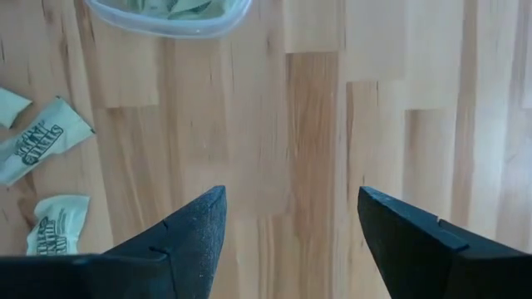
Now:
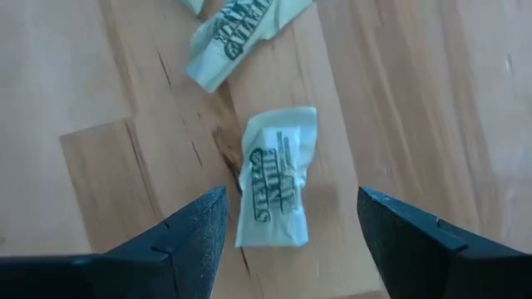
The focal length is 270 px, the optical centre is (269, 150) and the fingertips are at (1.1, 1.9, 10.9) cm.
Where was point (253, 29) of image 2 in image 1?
[46, 149]
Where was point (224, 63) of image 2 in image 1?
[23, 167]
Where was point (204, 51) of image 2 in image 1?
[7, 159]
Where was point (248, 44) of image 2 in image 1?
[43, 156]
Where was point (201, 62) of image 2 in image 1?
[3, 167]
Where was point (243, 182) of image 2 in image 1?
[30, 238]
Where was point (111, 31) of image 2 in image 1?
out of view
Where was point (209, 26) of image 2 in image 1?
[12, 143]
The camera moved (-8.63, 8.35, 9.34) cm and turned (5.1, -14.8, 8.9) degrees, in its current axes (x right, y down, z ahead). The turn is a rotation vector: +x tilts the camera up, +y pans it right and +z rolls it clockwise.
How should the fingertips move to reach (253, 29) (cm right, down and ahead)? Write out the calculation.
Same point in image 1: (46, 149)
Lens distortion: small
Without the rotation = (46, 149) rotated by (-5.1, 14.8, -8.9) degrees = (147, 196)
Parallax in y = 196 - 29 = 167 px
Pixels from centre = 196 - 150 = 46 px
Depth = (focal length * move down - pixels from centre * move ahead) / parallax = (270 * 8.35 - 46 * 9.34) / 167 = (2254.5 - 429.64) / 167 = 1824.86 / 167 = 10.9 cm
Right of the camera = (x - centre x) * depth / focal length = (253 - 269) * 10.9 / 270 = -0.6 cm
Down from the camera = (y - centre y) * depth / focal length = (29 - 150) * 10.9 / 270 = -4.9 cm
Offset = (right, down, depth) - fingertips = (-0.6, -4.9, 10.9) - (1.1, 1.9, 10.9) = (-1.7, -6.8, 0.0) cm
Would the fingertips close on that exact spot? no
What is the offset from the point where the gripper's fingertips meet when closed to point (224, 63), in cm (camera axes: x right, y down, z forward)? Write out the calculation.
Same point in image 1: (23, 167)
Lens distortion: small
Without the rotation = (23, 167) rotated by (-5.1, 14.8, -8.9) degrees = (132, 214)
Parallax in y = 214 - 63 = 151 px
Pixels from centre = 214 - 150 = 64 px
Depth = (focal length * move down - pixels from centre * move ahead) / parallax = (270 * 8.35 - 64 * 9.34) / 151 = (2254.5 - 597.76) / 151 = 1656.74 / 151 = 11.0 cm
Right of the camera = (x - centre x) * depth / focal length = (224 - 269) * 11.0 / 270 = -1.8 cm
Down from the camera = (y - centre y) * depth / focal length = (63 - 150) * 11.0 / 270 = -3.5 cm
Offset = (right, down, depth) - fingertips = (-1.8, -3.5, 11.0) - (1.1, 1.9, 10.9) = (-2.9, -5.4, 0.1) cm
Would the fingertips close on that exact spot? no
